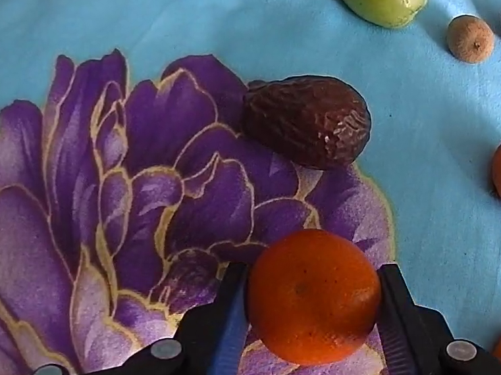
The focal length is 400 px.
the orange located at (x=314, y=293), width That'd be about 37 mm.
Give me the direct distance from the flowered blue cloth located at (x=18, y=168) to the orange located at (x=314, y=293). Approximately 108 mm.
